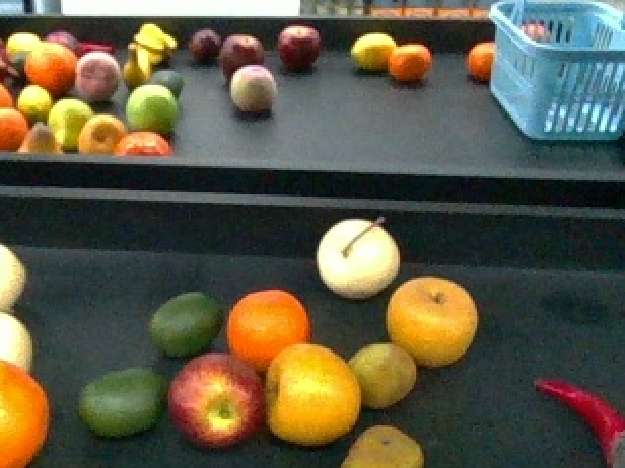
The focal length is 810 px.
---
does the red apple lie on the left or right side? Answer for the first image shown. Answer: Left
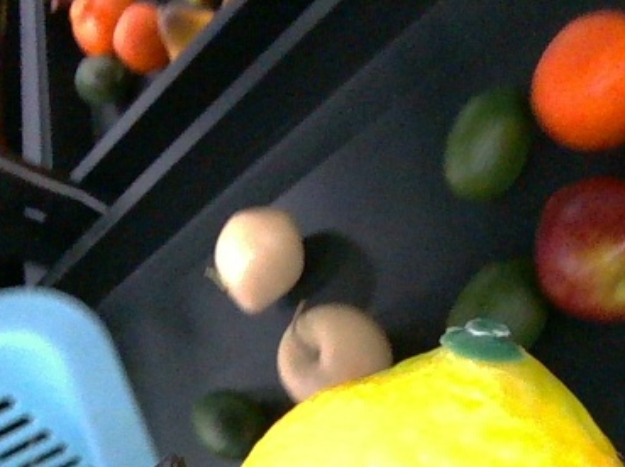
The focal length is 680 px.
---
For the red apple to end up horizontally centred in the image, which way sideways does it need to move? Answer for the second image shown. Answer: Left
